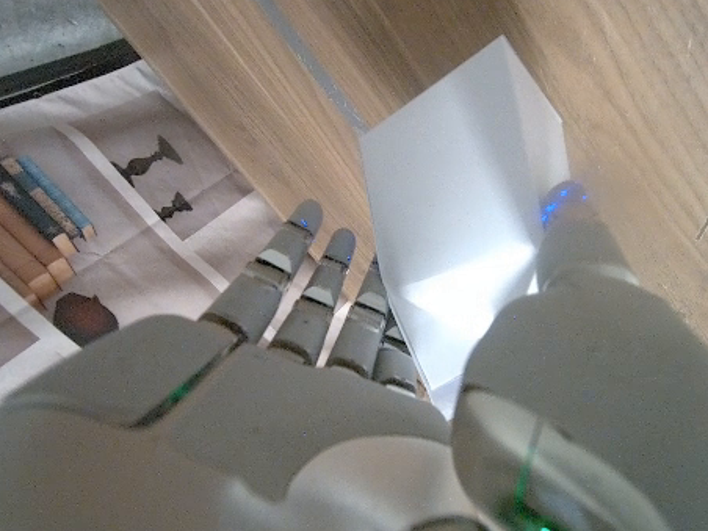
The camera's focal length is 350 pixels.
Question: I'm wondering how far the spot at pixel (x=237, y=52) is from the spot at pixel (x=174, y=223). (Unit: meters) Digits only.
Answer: 0.233

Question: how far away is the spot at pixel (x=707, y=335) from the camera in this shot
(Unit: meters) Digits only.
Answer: 0.260

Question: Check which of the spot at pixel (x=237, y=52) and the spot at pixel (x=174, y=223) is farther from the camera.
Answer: spot at pixel (x=174, y=223)

